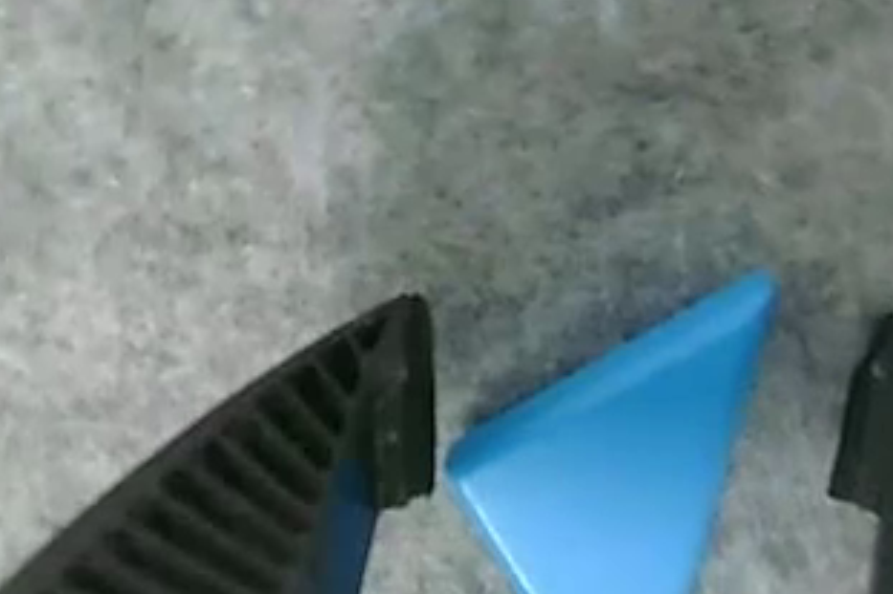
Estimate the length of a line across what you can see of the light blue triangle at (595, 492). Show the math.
Actual size ≈ 2.4 cm
Edges: (449, 453), (710, 524)
Size in pixels = √((710 − 449)² + (524 − 453)²) = 270 px
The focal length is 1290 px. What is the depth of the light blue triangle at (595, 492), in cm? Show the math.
Distance = focal length × actual size / size in pixels = 1290 × 2.4 / 270 = 11.5 cm
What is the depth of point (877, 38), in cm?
11.6
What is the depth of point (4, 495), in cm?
13.0
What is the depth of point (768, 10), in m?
0.116
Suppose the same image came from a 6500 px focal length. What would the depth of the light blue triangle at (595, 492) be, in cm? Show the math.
Distance = focal length × actual size / size in pixels = 6500 × 2.4 / 270 = 57.8 cm
